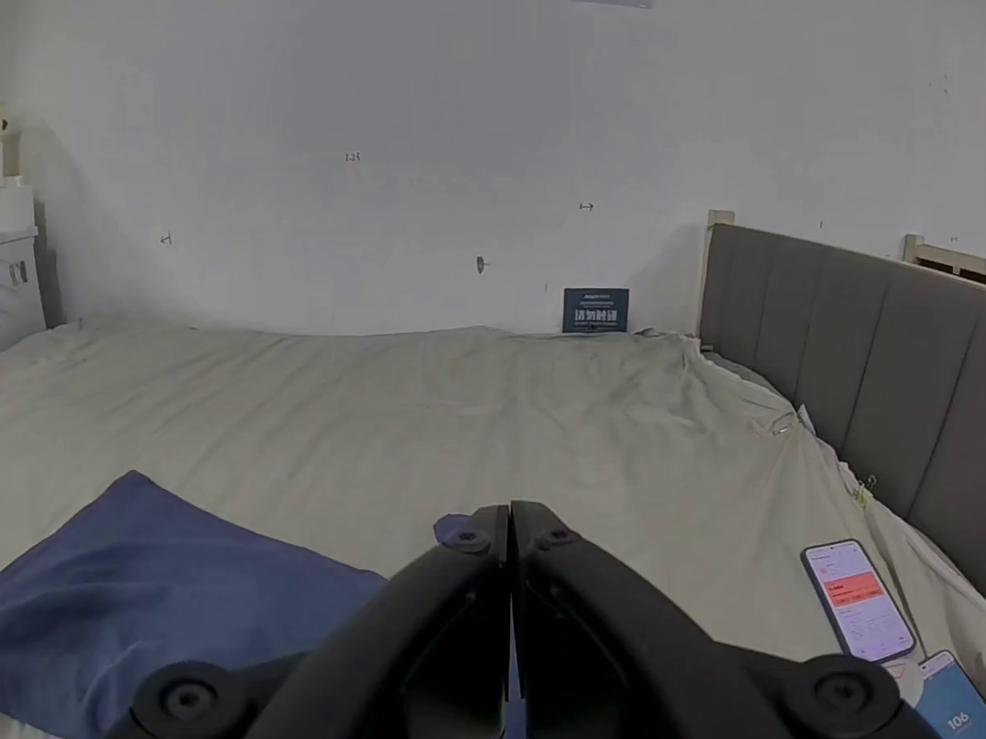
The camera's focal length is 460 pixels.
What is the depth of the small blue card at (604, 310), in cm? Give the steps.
Actual size ≈ 17.5 cm
Edges: (564, 310), (627, 310)
Apparent size = 627 - 564 = 63 px
Distance from the camera = focal length · actual size / apparent size = 460 · 17.5 / 63 = 127.8 cm
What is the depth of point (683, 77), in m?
1.08
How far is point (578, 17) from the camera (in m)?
1.04
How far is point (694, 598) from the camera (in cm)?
36.7
